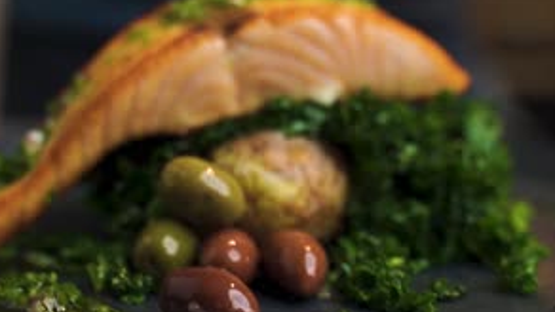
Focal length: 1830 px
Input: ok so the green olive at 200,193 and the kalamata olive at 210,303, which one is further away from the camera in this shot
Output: The green olive.
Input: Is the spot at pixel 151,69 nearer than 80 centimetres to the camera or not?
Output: Yep.
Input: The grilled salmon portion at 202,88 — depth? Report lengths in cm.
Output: Roughly 50.9 centimetres.
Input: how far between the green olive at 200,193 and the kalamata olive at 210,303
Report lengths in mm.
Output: Roughly 74 millimetres.
